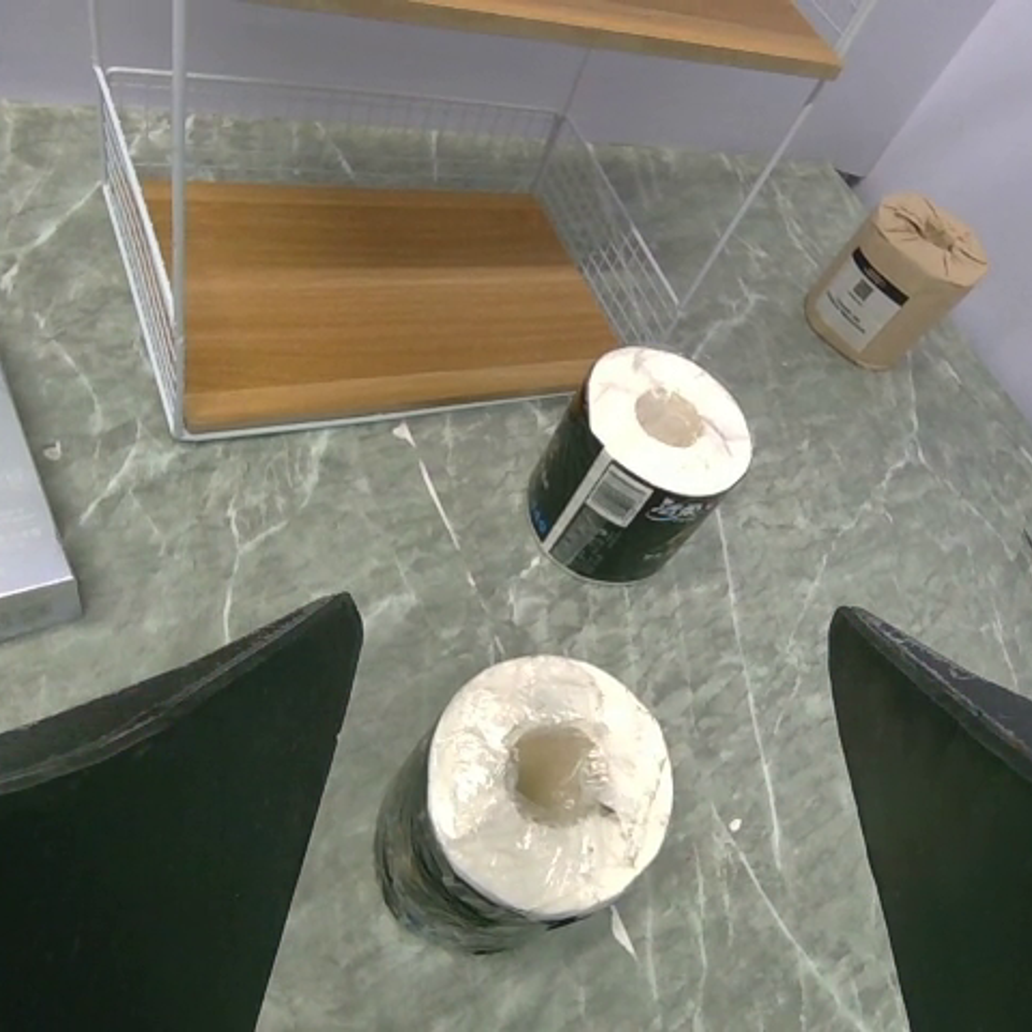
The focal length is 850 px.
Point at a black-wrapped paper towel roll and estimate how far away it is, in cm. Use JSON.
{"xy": [652, 446], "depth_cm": 43.4}
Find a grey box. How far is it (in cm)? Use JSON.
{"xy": [3, 560], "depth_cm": 34.0}
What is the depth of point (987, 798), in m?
0.084
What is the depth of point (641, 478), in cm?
42.0
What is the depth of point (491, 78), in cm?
67.0
